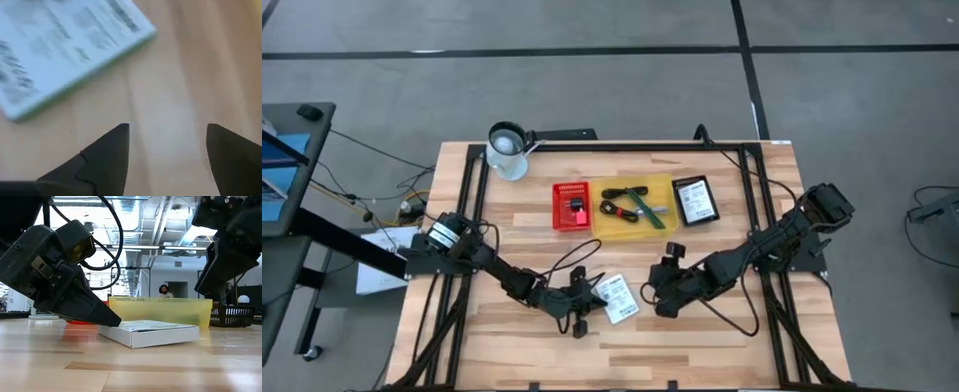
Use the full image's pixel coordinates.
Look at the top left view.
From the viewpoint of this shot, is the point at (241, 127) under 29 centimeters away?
yes

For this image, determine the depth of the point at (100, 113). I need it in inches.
7.0 inches

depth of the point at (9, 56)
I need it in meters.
0.176 meters

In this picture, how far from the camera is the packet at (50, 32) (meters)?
0.183 meters

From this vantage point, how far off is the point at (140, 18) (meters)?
0.194 meters

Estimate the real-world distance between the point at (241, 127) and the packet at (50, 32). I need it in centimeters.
16.2 centimeters

